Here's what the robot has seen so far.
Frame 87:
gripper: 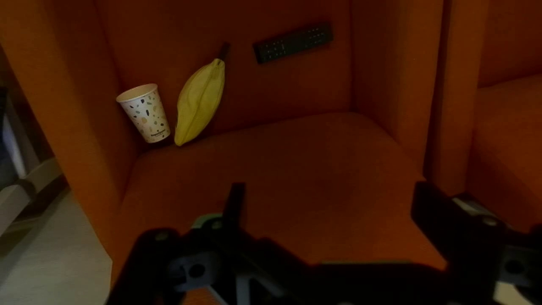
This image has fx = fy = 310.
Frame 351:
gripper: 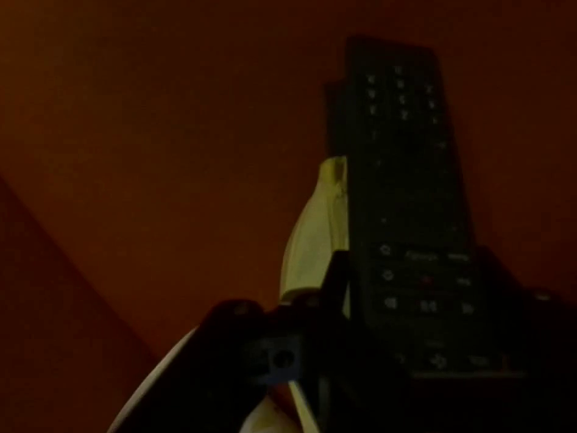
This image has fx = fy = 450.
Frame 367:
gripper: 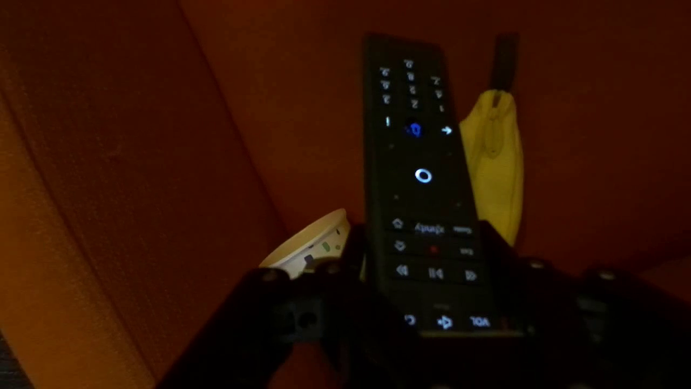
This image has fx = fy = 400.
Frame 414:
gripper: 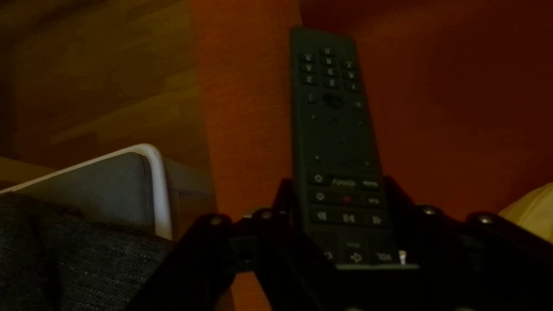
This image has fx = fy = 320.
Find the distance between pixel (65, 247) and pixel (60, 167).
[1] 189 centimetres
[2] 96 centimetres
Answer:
2
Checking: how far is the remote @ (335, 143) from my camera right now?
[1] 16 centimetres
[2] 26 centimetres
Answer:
1
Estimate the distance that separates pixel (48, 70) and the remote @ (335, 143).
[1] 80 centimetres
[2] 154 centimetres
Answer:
2
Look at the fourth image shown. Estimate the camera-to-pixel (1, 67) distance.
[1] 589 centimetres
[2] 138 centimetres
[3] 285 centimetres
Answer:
2
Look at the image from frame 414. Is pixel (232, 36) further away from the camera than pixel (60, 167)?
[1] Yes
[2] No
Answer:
2
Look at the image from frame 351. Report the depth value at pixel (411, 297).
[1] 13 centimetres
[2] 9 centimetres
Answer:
1
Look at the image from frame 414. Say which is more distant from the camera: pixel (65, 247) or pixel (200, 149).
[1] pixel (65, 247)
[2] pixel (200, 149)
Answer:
2
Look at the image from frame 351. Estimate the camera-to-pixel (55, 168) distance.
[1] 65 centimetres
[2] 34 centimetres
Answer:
2
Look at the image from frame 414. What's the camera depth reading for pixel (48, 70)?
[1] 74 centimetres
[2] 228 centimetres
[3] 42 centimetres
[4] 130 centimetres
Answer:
4
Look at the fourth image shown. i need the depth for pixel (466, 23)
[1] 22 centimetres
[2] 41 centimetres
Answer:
2
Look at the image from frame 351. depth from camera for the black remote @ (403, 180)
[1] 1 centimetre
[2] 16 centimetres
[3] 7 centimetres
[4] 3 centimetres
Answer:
2
